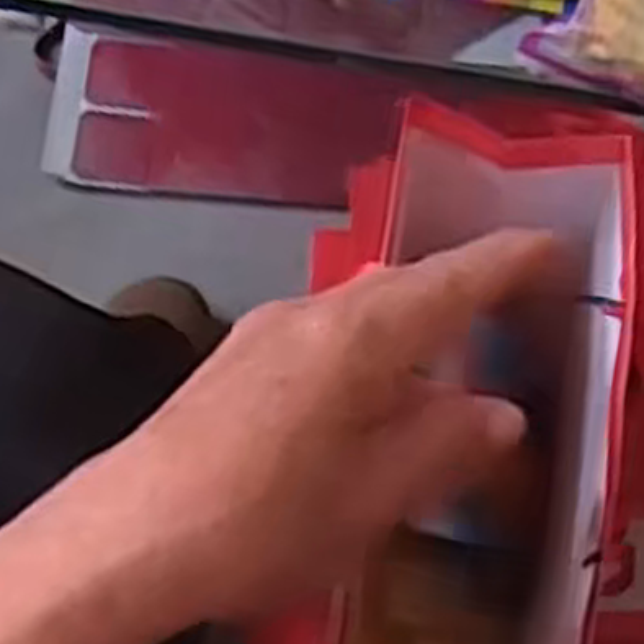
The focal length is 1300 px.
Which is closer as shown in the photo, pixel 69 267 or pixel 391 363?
pixel 391 363

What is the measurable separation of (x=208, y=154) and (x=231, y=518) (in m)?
0.644

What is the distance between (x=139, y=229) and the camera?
0.919 meters

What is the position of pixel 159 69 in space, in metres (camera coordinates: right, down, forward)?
(-0.114, -0.176, 0.925)

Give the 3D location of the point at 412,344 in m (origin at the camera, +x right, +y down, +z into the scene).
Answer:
(0.023, 0.006, 0.330)

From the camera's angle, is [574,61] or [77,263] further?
[77,263]

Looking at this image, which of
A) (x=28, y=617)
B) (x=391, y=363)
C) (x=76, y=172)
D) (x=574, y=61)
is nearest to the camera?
(x=28, y=617)

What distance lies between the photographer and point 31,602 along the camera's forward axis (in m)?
0.278

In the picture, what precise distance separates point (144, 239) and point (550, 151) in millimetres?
526

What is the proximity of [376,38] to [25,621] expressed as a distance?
718 mm

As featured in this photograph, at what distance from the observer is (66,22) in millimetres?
943

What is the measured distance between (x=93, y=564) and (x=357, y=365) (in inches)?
3.16

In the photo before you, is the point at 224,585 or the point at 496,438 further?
the point at 496,438

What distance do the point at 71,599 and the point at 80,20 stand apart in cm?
73.1

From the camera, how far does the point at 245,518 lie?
293 millimetres

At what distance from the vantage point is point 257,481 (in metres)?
0.296

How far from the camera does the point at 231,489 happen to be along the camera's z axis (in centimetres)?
29.3

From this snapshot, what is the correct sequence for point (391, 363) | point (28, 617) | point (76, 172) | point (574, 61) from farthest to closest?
point (76, 172), point (574, 61), point (391, 363), point (28, 617)

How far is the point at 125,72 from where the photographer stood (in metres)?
0.929

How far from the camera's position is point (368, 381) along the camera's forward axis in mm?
318

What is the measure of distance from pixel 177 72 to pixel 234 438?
2.157 ft

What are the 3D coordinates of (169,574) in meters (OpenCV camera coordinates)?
(-0.034, 0.056, 0.285)

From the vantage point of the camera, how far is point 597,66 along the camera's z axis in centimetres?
37.9
